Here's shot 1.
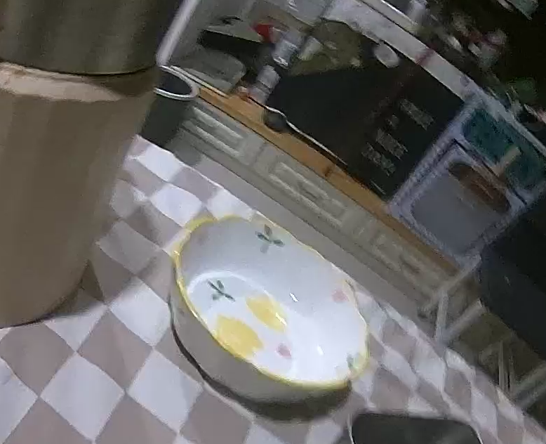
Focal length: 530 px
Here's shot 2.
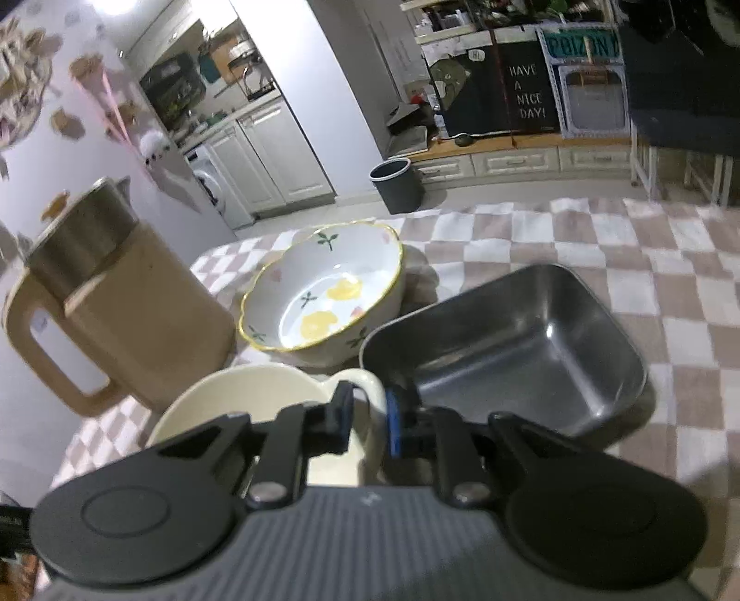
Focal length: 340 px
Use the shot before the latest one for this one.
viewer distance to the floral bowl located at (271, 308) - 0.39 metres
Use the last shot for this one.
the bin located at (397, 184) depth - 1.72 metres
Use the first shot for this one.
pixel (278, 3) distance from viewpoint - 2.21 metres
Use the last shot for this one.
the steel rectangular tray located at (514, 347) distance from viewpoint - 0.21 metres
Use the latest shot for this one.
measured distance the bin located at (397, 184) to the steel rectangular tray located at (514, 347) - 1.67 metres
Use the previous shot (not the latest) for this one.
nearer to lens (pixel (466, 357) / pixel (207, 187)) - pixel (207, 187)
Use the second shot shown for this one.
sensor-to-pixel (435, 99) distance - 1.61 metres
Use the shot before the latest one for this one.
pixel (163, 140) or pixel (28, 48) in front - pixel (28, 48)
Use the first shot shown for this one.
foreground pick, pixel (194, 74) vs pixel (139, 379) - pixel (139, 379)
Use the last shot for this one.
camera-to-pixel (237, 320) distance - 0.35 metres
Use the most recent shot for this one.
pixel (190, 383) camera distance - 0.29 metres
